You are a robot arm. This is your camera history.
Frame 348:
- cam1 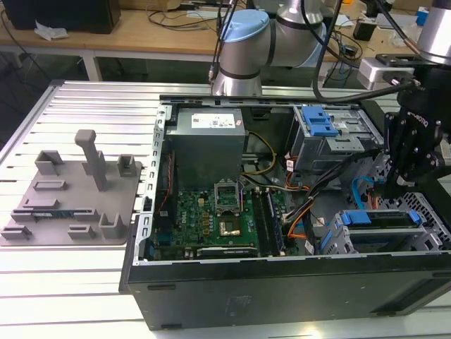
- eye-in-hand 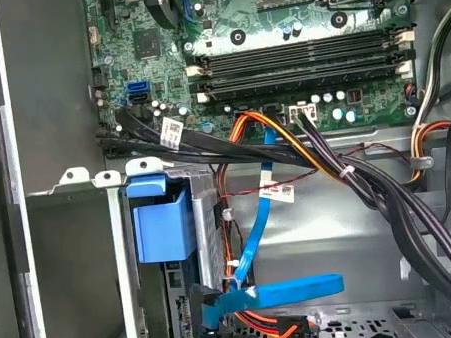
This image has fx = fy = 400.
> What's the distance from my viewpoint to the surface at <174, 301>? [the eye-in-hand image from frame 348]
7.2 inches
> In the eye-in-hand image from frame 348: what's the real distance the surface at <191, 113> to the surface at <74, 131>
3.6 inches
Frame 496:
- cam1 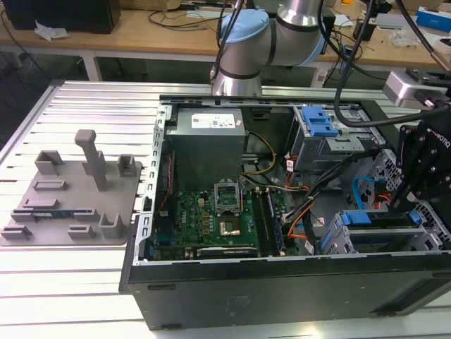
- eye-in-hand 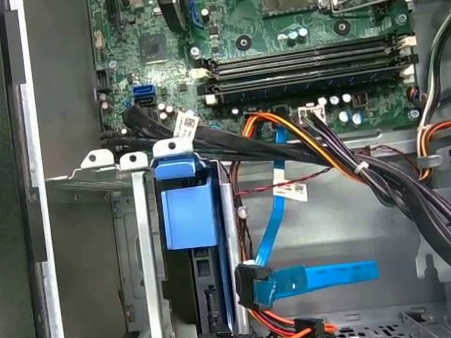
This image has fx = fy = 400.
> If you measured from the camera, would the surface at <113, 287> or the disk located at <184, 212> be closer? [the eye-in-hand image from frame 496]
the disk located at <184, 212>
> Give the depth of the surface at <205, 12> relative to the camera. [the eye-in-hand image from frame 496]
12.5 inches
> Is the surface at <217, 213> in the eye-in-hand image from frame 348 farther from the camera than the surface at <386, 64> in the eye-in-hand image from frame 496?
no
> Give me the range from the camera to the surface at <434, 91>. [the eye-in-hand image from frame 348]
11.6 inches
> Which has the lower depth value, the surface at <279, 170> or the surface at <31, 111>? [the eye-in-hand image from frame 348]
the surface at <31, 111>
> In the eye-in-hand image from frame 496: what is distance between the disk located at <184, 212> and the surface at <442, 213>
5.9 inches
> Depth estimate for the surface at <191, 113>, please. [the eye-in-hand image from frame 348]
12.4 inches
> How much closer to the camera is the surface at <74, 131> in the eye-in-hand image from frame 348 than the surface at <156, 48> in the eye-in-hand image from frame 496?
2.0 inches
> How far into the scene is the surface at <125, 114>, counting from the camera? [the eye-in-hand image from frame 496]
10.8 inches
